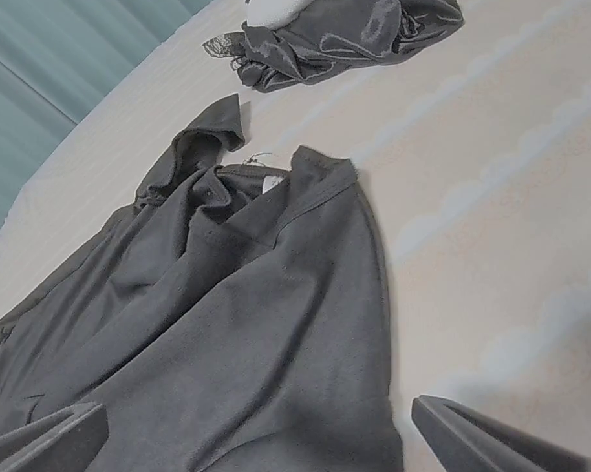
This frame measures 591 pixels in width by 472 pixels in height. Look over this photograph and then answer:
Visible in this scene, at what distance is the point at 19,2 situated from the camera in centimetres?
96.4

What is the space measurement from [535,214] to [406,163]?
0.08 meters

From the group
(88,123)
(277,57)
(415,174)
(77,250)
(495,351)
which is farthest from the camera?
(88,123)

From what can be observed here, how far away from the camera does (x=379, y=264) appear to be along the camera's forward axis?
16.9 centimetres

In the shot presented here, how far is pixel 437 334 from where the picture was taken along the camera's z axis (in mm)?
140

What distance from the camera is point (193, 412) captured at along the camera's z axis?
166 mm

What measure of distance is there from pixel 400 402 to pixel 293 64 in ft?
0.98

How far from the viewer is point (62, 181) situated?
713mm

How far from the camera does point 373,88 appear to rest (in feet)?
0.84

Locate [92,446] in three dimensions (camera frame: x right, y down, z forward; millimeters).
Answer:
(-55, 59, 73)

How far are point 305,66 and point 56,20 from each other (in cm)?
152.6

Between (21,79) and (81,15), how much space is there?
43.3 centimetres

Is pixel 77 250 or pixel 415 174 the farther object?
pixel 77 250

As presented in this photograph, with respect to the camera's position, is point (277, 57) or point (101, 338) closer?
point (101, 338)

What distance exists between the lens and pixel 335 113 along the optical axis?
263 mm

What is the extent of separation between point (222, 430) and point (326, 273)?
0.10 metres

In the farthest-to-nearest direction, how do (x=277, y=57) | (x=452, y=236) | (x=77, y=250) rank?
(x=77, y=250) > (x=277, y=57) > (x=452, y=236)

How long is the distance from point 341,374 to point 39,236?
27.41 inches

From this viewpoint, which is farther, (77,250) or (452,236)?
(77,250)

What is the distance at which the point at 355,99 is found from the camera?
10.22 inches

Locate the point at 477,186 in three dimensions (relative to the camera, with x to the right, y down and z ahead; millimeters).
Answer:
(96, -26, 167)

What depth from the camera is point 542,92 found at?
0.565ft

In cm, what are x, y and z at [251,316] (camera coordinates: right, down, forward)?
(-2.4, 4.4, 17.9)
